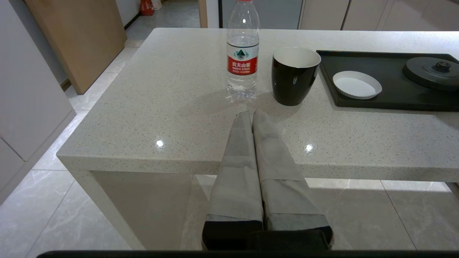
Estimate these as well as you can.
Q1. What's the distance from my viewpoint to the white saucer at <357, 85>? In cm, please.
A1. 53.6 centimeters

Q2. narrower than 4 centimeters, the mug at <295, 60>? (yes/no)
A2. no

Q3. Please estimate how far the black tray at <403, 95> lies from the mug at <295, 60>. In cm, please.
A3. 26.2 centimeters

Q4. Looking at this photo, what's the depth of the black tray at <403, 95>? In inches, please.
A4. 20.2 inches

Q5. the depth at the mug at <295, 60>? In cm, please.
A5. 48.2 centimeters

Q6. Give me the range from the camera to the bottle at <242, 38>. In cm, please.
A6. 42.3 centimeters

